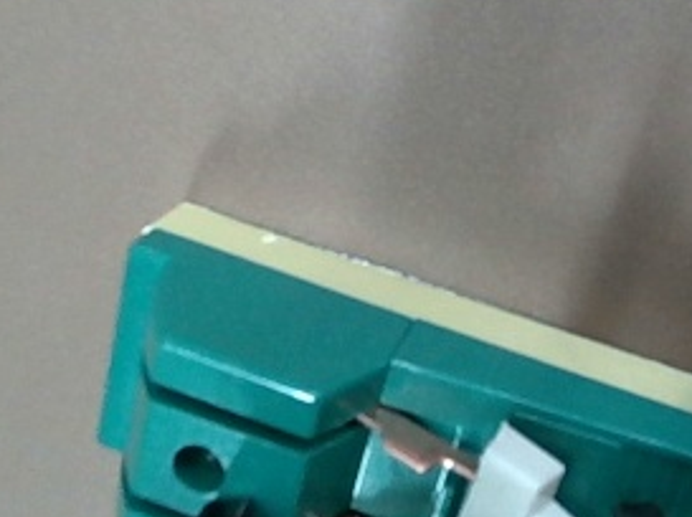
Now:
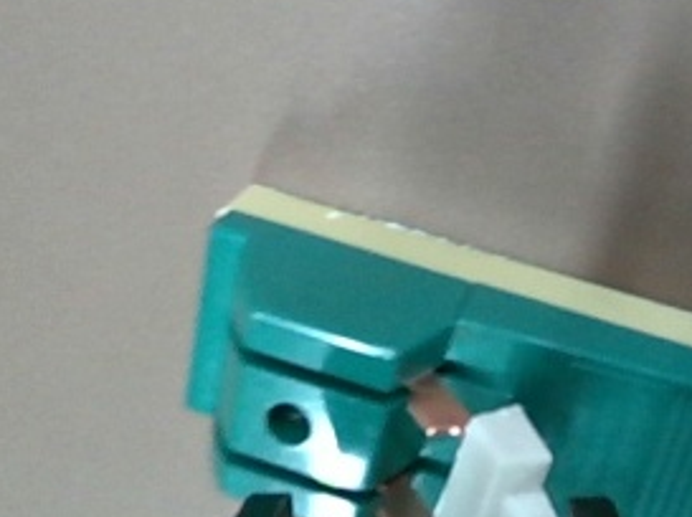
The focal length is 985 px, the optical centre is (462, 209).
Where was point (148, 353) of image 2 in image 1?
[67, 380]
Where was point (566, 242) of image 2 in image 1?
[519, 279]
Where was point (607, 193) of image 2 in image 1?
[566, 228]
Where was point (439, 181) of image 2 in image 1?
[385, 207]
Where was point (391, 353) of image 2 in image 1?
[315, 396]
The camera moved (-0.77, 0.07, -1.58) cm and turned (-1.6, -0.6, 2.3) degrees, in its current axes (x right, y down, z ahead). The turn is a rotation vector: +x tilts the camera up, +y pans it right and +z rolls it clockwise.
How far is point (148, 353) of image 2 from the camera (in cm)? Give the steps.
Same point in image 1: (67, 380)
Lens distortion: small
Corrected for the turn = (67, 380) rotated by (1.6, 0.6, -2.3) degrees = (87, 367)
Shift in x = 87 − 148 = -61 px
Pixels from centre = 87 − 462 = -375 px
Depth = (focal length × move right − pixels from centre × move ahead) / shift = (985 × (-0.77) − (-375) × (-1.58)) / (-61) = (-758.45 − 592.5) / (-61) = -1350.95 / (-61) = 22.1 cm
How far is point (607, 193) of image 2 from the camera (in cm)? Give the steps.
Same point in image 1: (566, 228)
Lens distortion: small
Corrected for the turn = (566, 228) rotated by (1.6, 0.6, -2.3) degrees = (577, 196)
Shift in x = 577 − 607 = -30 px
Pixels from centre = 577 − 462 = 115 px
Depth = (focal length × move right − pixels from centre × move ahead) / shift = (985 × (-0.77) − 115 × (-1.58)) / (-30) = (-758.45 − (-181.7)) / (-30) = -576.75 / (-30) = 19.2 cm
